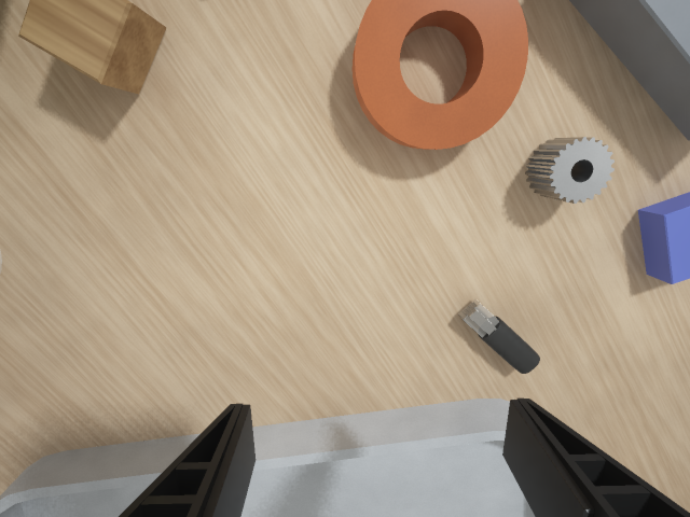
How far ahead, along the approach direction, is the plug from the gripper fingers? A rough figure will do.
Around 8 cm
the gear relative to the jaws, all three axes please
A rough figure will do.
8 cm right; 6 cm up; 7 cm forward
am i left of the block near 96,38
No
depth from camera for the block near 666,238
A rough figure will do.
Around 17 cm
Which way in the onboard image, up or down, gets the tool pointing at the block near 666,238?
Up
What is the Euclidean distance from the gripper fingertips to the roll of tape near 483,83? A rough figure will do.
Around 13 cm
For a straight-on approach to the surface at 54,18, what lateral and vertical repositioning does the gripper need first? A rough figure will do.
11 cm left; 11 cm up
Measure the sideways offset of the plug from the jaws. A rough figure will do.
7 cm right
